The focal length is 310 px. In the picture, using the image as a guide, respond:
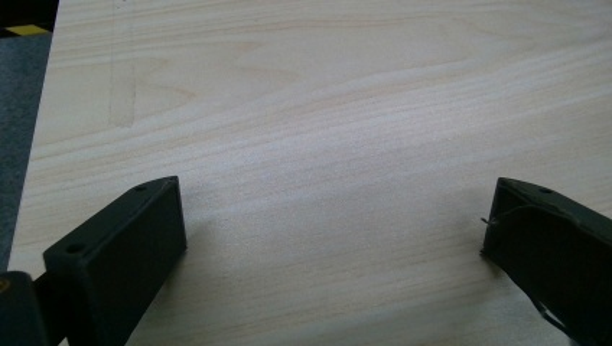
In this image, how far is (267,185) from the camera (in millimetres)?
109

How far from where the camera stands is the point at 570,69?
0.425 ft

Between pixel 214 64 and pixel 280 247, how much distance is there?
0.274 ft

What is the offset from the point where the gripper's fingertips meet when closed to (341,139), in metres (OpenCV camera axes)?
(0.003, -0.020, 0.003)

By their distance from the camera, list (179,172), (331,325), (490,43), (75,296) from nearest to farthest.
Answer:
1. (75,296)
2. (331,325)
3. (179,172)
4. (490,43)

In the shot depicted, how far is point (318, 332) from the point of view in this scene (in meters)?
0.089

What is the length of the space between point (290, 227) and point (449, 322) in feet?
0.178

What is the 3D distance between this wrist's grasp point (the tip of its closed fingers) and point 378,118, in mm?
34

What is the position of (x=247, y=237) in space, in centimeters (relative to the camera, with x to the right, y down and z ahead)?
(-1.9, 2.1, 10.1)

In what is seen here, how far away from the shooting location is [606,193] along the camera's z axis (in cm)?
10.6

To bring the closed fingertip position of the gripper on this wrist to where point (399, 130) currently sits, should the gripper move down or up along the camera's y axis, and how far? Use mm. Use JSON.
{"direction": "up", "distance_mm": 24}

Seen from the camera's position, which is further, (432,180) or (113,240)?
(432,180)

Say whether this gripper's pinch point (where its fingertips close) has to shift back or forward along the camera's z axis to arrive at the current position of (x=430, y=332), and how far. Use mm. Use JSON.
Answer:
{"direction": "back", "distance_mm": 25}

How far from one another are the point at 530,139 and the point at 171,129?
0.135 meters

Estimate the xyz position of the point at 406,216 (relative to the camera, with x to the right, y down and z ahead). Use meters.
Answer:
(0.033, 0.014, 0.103)

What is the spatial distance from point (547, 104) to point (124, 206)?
149 millimetres

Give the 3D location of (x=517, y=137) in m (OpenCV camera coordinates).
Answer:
(0.079, -0.013, 0.116)

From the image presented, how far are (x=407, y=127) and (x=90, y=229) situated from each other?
10.3 centimetres

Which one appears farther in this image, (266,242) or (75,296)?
(266,242)

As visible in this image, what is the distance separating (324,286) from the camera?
9.4 centimetres

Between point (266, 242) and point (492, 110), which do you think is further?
point (492, 110)

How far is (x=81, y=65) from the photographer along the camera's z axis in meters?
0.134

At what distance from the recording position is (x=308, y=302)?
9.3 cm

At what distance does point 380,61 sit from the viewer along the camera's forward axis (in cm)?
13.3

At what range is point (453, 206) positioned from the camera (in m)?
0.105

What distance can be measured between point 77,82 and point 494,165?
0.167 m

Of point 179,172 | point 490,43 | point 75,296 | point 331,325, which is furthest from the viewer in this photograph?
point 490,43
